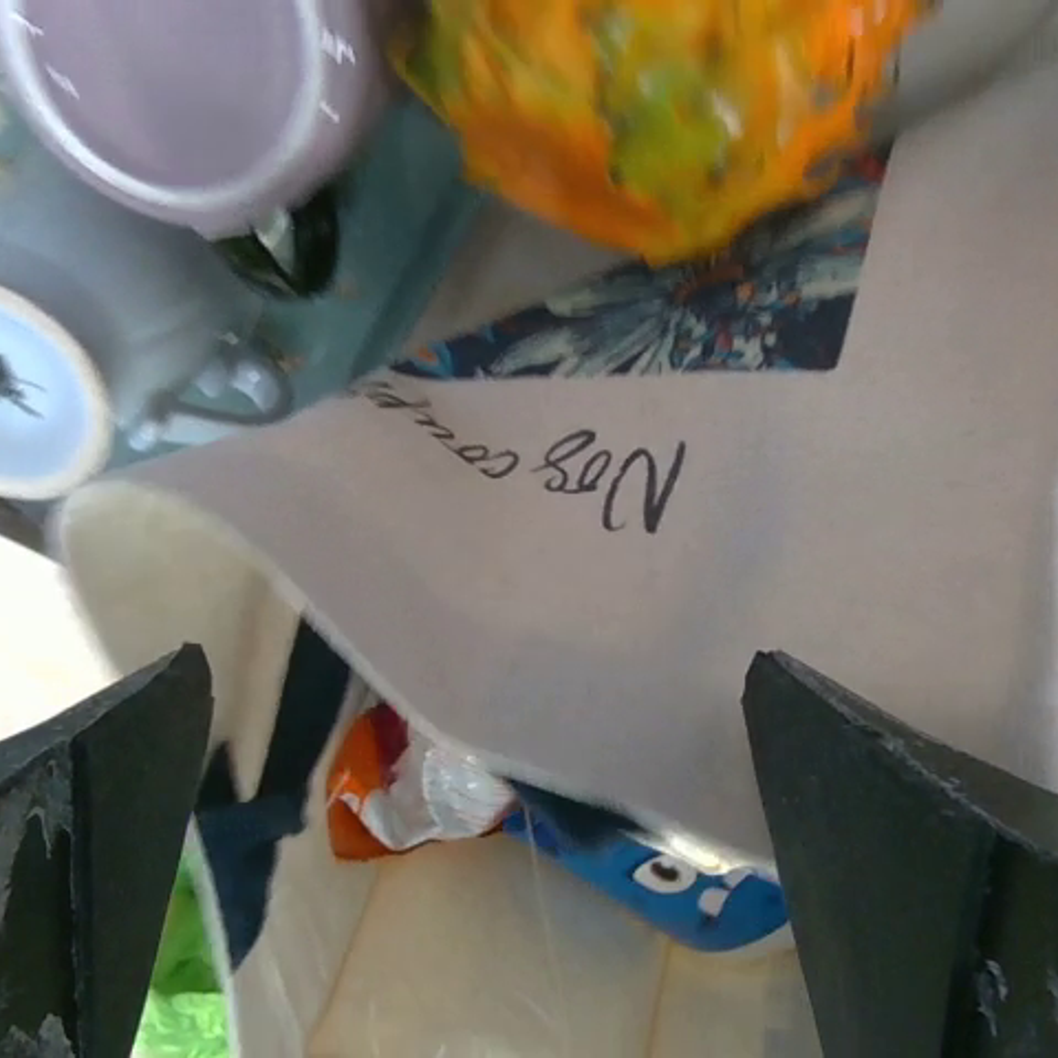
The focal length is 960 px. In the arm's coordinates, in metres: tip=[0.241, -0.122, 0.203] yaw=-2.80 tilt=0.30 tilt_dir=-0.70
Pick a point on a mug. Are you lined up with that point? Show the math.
Mug: pixel (78, 314)
Going straight down, the gripper lands at: (575, 274)
Gap right in the image ~ -0.117 m
Gap up in the image ~ 0.010 m (as if seen from straight overhead; perspective puts the point's pixel below the landing spot)
Image right, in the arm's axes = (cos(yaw), sin(yaw)) = (cos(-2.80), sin(-2.80)) = (-0.942, -0.335)
Image up, in the arm's axes = (-sin(yaw), cos(yaw)) = (0.335, -0.942)
Move = gap right * image right + gap up * image up = -0.117 * (-0.942, -0.335) + 0.010 * (0.335, -0.942) = (0.114, 0.030) m
Goal = tip + move = (0.241, -0.122) + (0.114, 0.030) = (0.355, -0.092) m
Length of the move = sqrt(0.114**2 + 0.030**2) = 0.118 m
Lined up (within 0.02 m)? 0.118 >= 0.02, so no
